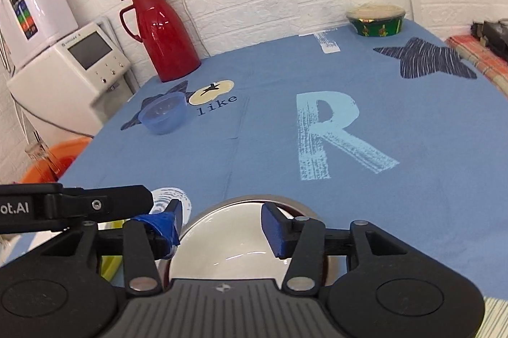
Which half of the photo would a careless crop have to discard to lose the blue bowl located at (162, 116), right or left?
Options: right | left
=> left
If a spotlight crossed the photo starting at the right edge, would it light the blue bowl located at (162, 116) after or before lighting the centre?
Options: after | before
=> after
